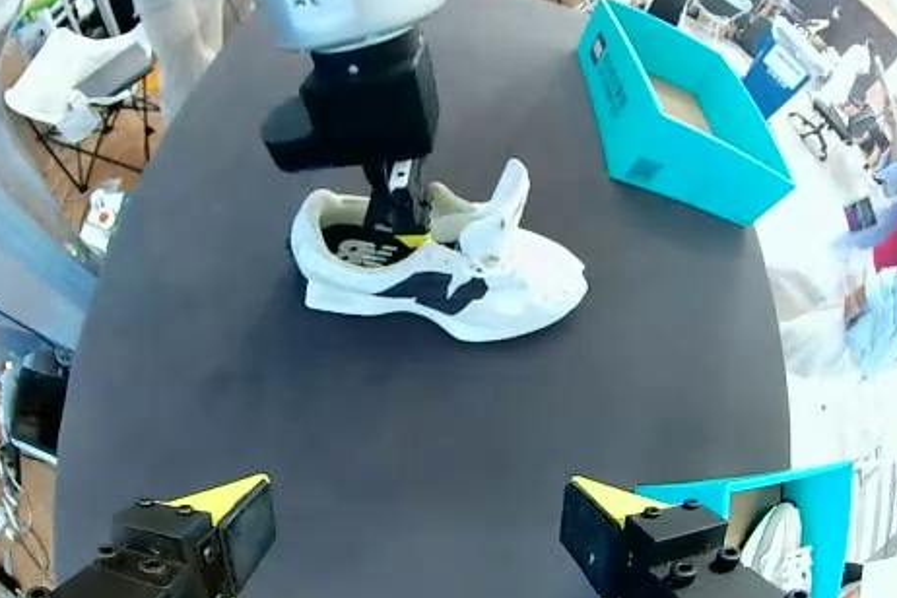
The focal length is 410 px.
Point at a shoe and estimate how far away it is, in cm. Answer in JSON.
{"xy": [484, 276], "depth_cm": 34.1}
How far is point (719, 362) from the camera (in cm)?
43.8
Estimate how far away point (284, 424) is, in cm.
36.4
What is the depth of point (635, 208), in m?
0.49
